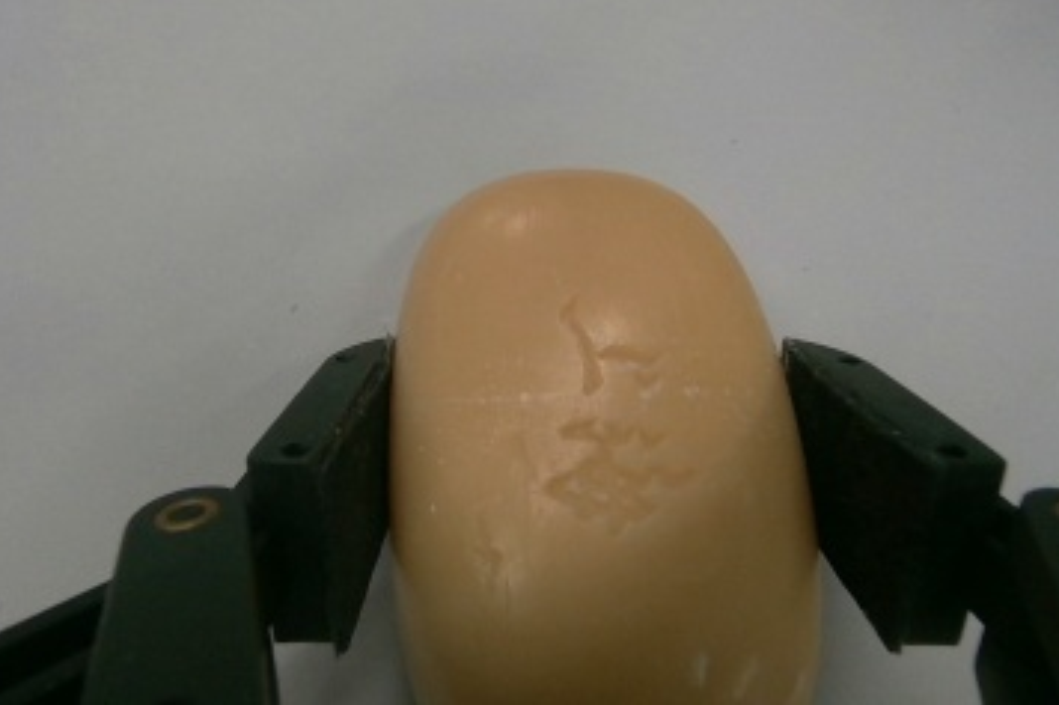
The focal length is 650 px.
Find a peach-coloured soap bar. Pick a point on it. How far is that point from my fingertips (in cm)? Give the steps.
Where the fingertips would meet: pixel (575, 391), depth ≈ 11.4 cm
Peach-coloured soap bar: pixel (605, 548), depth ≈ 6.8 cm
Ahead = object depth - fingertip depth = 6.8 - 11.4 = -4.6 cm
Right of the fingertips ≈ -0.1 cm
Down from the fingertips ≈ 1.4 cm
Distance = √(ahead² + right² + down²) = √((-4.6)² + (-0.1)² + 1.4²) = 4.8 cm
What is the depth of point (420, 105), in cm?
13.5
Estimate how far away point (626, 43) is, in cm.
14.2
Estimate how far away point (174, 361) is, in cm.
11.2
